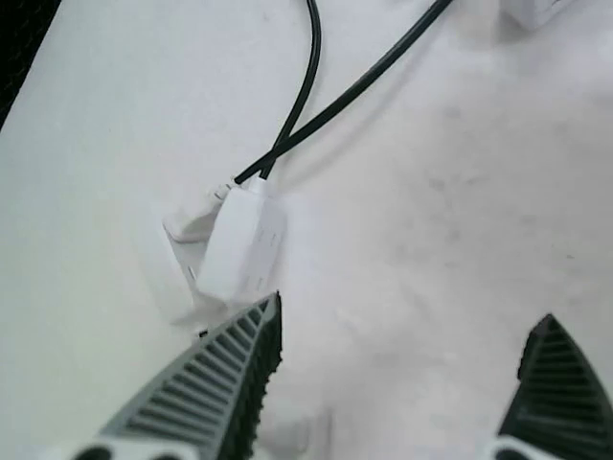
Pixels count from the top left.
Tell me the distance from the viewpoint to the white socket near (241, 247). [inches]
approximately 7.8 in
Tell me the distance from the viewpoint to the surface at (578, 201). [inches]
approximately 6.3 in
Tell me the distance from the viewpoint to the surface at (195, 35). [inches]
approximately 9.2 in
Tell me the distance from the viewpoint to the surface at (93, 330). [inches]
approximately 10.3 in
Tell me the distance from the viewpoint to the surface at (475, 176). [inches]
approximately 6.9 in
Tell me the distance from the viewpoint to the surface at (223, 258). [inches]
approximately 7.9 in
